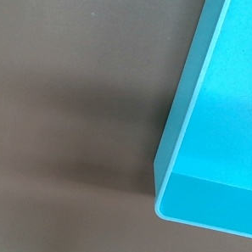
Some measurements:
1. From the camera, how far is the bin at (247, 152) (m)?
0.428
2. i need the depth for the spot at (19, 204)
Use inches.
17.2
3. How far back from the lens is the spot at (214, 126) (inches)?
16.4
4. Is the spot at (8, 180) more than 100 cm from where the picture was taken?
No
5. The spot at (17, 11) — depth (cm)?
36.1
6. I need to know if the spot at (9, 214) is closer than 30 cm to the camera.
No
